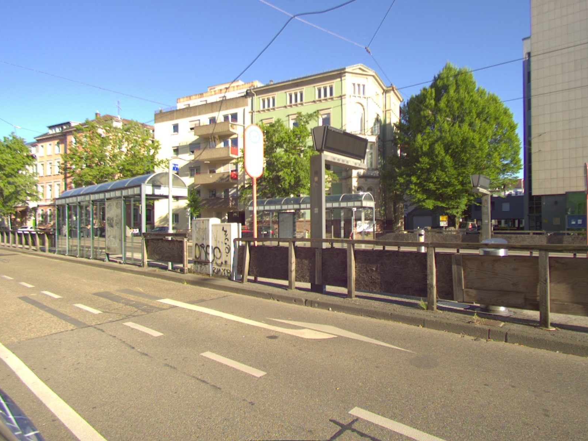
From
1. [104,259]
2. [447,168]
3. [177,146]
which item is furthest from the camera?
[177,146]

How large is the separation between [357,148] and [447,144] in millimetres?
23321

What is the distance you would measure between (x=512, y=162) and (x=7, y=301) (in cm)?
3656

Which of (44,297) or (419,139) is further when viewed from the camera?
(419,139)

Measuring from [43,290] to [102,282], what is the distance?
1303 mm

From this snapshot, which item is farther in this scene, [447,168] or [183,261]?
[447,168]

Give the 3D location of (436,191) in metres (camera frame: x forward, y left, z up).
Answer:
(31.83, -12.31, 2.43)

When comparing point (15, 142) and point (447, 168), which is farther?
point (15, 142)

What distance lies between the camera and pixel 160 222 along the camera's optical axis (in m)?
47.0

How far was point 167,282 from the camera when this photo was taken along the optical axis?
933 cm

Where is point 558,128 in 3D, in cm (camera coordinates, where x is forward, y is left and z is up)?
(3259, -2342, 798)

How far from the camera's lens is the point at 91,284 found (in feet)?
30.2

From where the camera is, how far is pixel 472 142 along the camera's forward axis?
2776 centimetres

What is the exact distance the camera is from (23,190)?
206 ft

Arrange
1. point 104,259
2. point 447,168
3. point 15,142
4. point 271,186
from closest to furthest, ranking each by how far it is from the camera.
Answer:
point 104,259 < point 447,168 < point 271,186 < point 15,142

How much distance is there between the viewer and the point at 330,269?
6.77 metres

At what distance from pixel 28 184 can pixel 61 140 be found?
8278 millimetres

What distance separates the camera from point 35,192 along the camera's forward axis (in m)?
54.2

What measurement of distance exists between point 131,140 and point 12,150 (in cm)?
2739

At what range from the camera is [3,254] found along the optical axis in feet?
65.1

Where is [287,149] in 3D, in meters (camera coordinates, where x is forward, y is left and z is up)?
(32.24, 0.59, 6.06)

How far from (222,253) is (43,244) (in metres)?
14.5

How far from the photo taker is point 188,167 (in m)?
44.9
